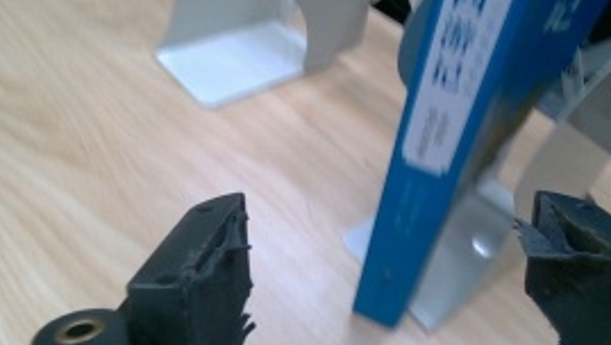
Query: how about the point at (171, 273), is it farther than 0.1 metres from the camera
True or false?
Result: False.
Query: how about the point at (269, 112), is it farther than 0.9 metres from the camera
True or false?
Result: False.
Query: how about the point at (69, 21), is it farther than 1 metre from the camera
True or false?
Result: False.
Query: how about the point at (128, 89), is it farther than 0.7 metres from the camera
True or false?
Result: False.
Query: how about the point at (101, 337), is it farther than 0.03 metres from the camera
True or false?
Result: True.
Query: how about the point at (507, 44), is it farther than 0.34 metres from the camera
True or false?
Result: False.
